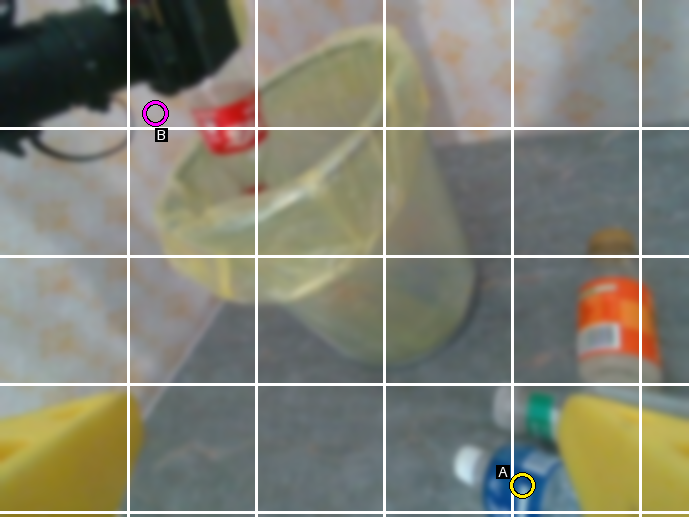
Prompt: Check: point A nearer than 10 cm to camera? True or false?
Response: false

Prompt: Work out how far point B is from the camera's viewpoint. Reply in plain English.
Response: Estimated at 72.3 cm.

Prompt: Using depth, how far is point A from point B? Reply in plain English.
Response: 74.7 cm

